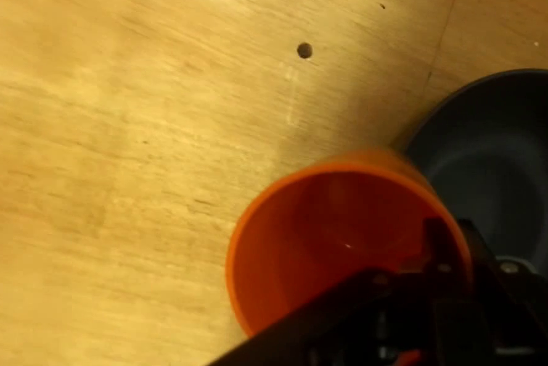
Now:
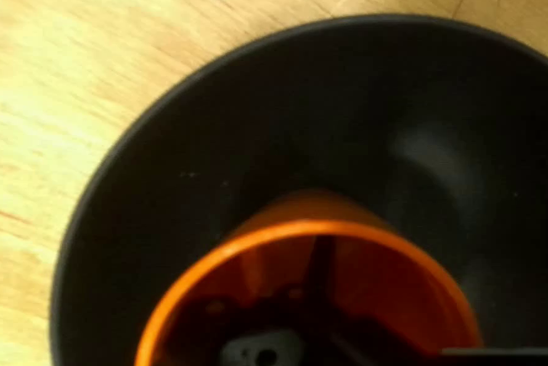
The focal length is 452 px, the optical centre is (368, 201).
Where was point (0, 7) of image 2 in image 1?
[197, 85]
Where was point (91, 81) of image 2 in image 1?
[246, 116]
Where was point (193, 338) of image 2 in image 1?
on the gripper
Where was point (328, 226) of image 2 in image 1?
moved
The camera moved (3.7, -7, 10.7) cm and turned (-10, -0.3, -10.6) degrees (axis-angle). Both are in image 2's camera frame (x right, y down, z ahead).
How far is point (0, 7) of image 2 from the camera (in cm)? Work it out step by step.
Match in image 1: (197, 85)
Lens distortion: small
With the camera's turn undone = (197, 85) rotated by (10, 0.3, 10.6) degrees = (221, -36)
Disparity in x = 221 - 0 = 221 px
Pixels from centre = 221 - 368 = -147 px
Depth = (focal length * move right - pixels from centre * move ahead) / disparity = (452 * 3.7 - (-147) * 10.7) / 221 = (1672.4 - (-1572.9)) / 221 = 3245.3 / 221 = 14.7 cm
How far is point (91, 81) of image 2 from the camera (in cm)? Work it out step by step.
Match in image 1: (246, 116)
Lens distortion: small
With the camera's turn undone = (246, 116) rotated by (10, 0.3, 10.6) degrees = (268, 9)
Disparity in x = 268 - 91 = 177 px
Pixels from centre = 268 - 368 = -100 px
Depth = (focal length * move right - pixels from centre * move ahead) / disparity = (452 * 3.7 - (-100) * 10.7) / 177 = (1672.4 - (-1070)) / 177 = 2742.4 / 177 = 15.5 cm
